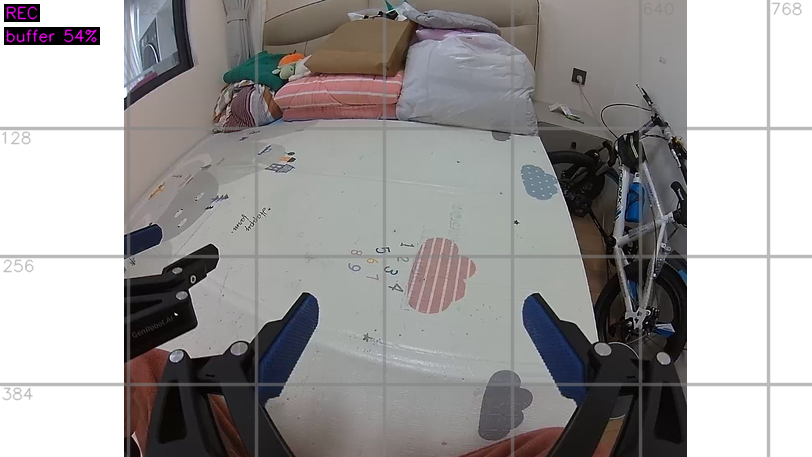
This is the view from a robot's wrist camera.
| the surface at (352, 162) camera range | 69.6 cm |
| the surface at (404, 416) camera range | 26.3 cm |
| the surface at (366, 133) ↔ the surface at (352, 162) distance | 20.1 cm |
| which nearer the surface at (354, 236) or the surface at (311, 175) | the surface at (354, 236) |
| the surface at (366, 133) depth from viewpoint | 83.6 cm |
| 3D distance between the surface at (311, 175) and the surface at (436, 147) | 37.6 cm |
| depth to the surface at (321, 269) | 44.0 cm |
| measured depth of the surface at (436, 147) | 74.0 cm |
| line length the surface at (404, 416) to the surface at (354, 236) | 34.0 cm |
